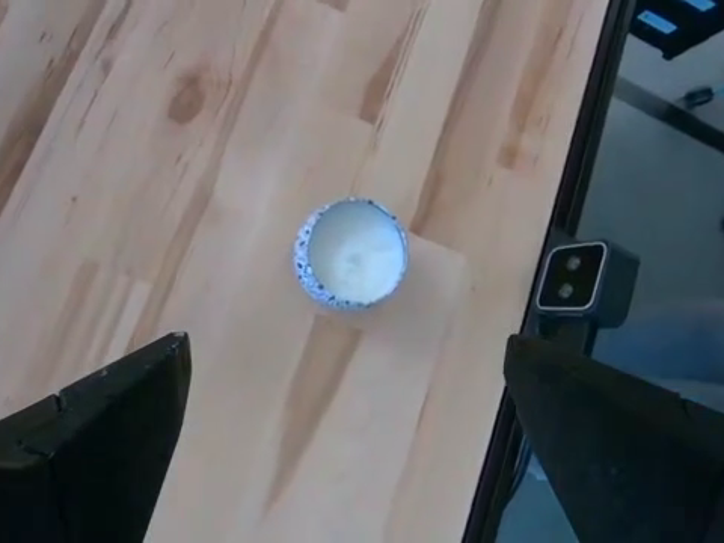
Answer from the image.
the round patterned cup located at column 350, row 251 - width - 66 millimetres
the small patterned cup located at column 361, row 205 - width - 66 millimetres
